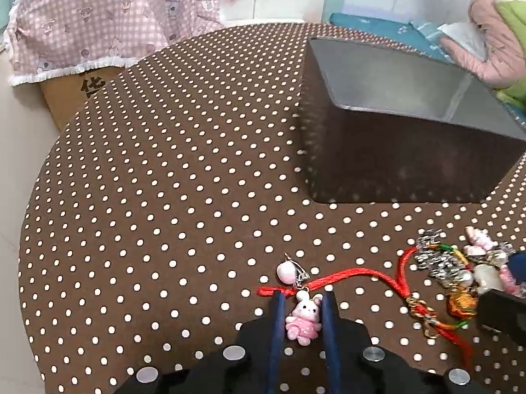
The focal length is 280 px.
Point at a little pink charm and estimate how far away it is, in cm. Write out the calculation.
Pixel: (303, 326)
Edges: (296, 339), (316, 294)
Apparent span = √((316 − 296)² + (339 − 294)²) = 49 px
True span ≈ 2.4 cm
Distance from the camera = focal length × true span / apparent span = 280 × 2.4 / 49 = 13.7 cm
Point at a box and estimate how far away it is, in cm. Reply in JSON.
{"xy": [393, 124], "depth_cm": 12.3}
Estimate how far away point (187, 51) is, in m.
0.275
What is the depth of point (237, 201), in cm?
16.4
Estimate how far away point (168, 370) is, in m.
0.109
